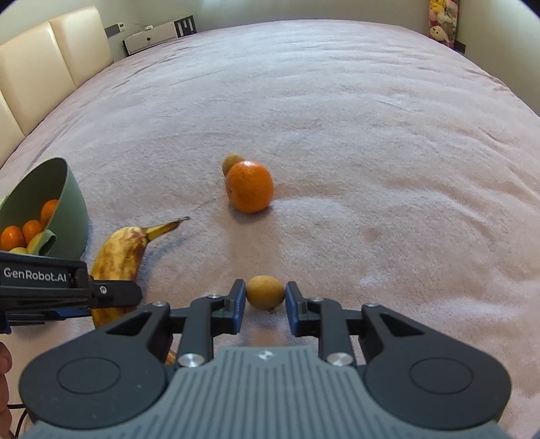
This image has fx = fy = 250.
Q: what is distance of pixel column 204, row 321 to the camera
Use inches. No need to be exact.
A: 3 in
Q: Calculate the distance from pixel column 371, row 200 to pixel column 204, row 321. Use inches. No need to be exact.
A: 8 in
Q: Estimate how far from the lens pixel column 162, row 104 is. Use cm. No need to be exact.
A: 45 cm
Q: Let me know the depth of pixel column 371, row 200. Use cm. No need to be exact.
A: 22 cm
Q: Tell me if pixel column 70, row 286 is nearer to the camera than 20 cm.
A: yes
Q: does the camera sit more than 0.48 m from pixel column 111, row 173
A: no
